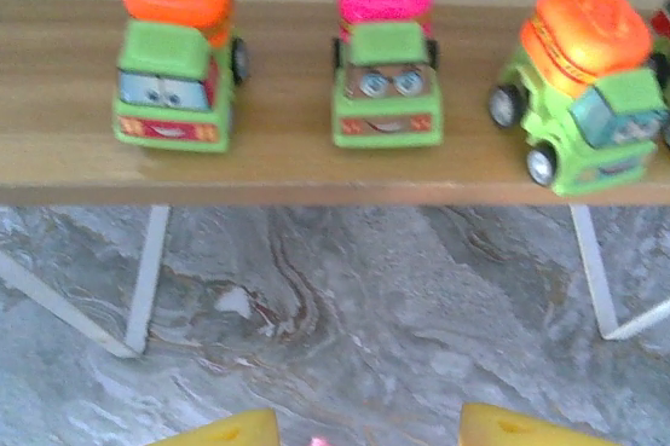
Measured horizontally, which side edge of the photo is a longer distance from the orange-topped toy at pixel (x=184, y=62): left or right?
right
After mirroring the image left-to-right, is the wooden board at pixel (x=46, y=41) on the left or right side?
right
